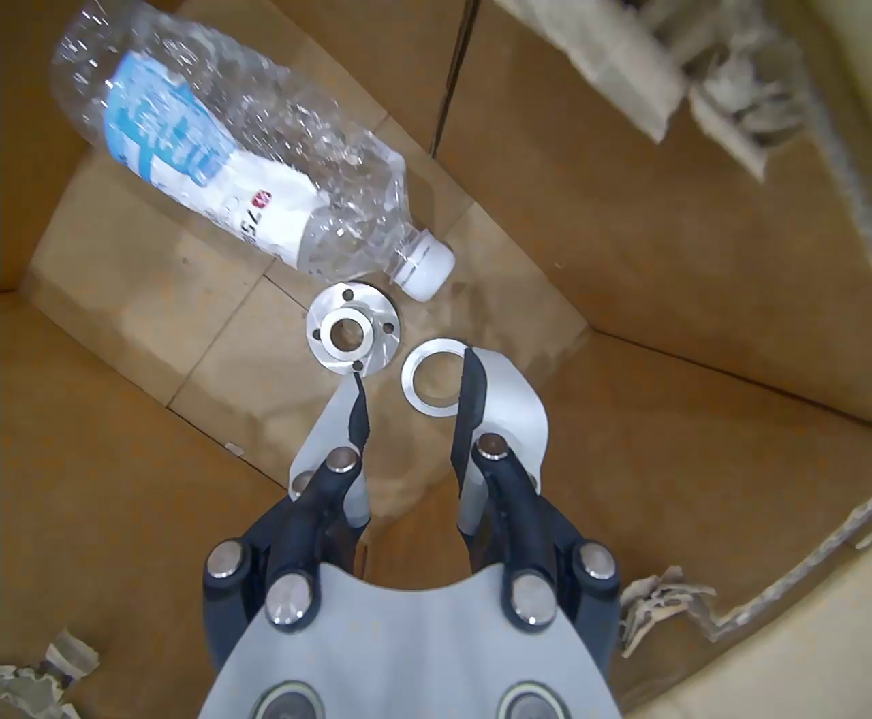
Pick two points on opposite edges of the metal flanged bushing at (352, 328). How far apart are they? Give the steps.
True size ≈ 5.5 cm
Edge pixels: (306, 328), (399, 328)
Size in pixels = 399 − 306 = 93 px
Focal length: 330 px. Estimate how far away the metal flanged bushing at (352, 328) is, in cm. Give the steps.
Distance from the camera = focal length × true size / size in pixels = 330 × 5.5 / 93 = 19.5 cm
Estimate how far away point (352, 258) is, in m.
0.153
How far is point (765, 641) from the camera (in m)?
0.073
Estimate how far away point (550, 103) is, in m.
0.080
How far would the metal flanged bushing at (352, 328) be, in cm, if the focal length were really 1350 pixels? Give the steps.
Distance from the camera = focal length × true size / size in pixels = 1350 × 5.5 / 93 = 79.8 cm
